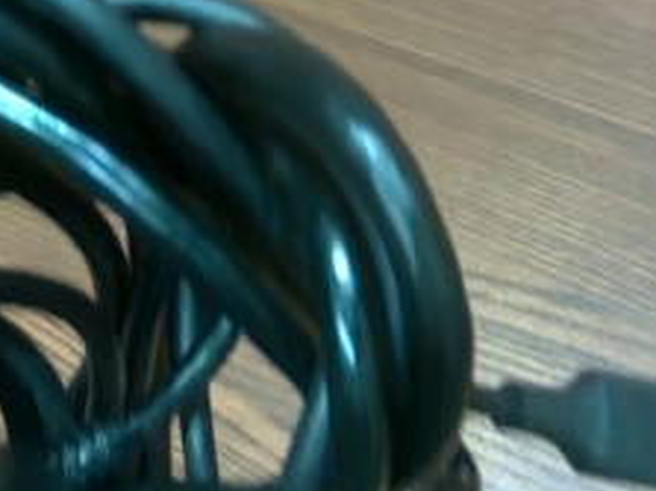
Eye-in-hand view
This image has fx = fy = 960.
Question: Compare the depth of the spot at pixel (519, 292) and the spot at pixel (369, 163); which is closer to the camera?
(A) the spot at pixel (519, 292)
(B) the spot at pixel (369, 163)
Answer: B

Question: Compare the depth of the spot at pixel (151, 10) and the spot at pixel (607, 104); which is closer to the camera?
(A) the spot at pixel (607, 104)
(B) the spot at pixel (151, 10)
Answer: B

Question: Compare the depth of the spot at pixel (160, 186) and the spot at pixel (375, 48); which is closer to the camera?
(A) the spot at pixel (375, 48)
(B) the spot at pixel (160, 186)
Answer: B

